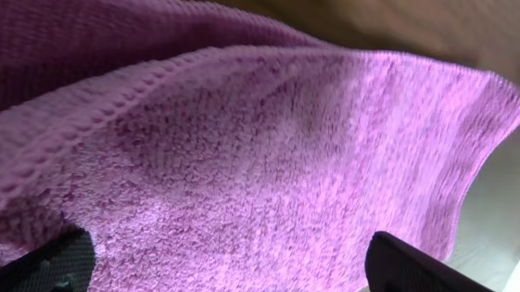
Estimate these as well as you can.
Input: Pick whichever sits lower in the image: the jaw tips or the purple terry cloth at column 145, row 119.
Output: the jaw tips
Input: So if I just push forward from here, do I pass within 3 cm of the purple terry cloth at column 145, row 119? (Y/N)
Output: N
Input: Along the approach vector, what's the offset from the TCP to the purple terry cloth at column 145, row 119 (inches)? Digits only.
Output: 0.5
